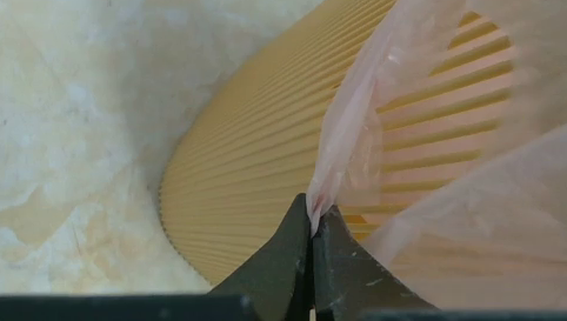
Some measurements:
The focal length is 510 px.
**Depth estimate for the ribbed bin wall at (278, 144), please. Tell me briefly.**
The ribbed bin wall at (278, 144) has a depth from the camera of 22 centimetres.

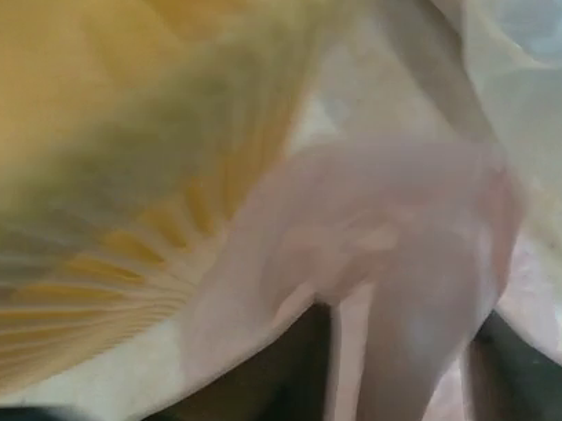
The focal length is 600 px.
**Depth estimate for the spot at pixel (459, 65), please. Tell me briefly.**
The spot at pixel (459, 65) has a depth from the camera of 37 centimetres.

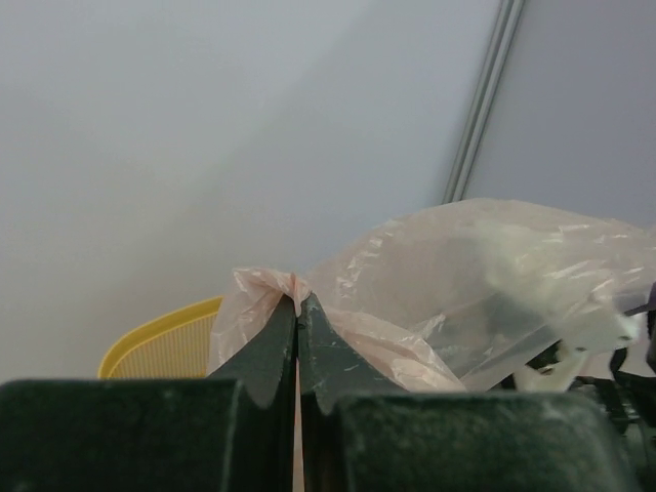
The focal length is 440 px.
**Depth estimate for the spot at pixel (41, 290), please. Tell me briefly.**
The spot at pixel (41, 290) has a depth from the camera of 48 centimetres.

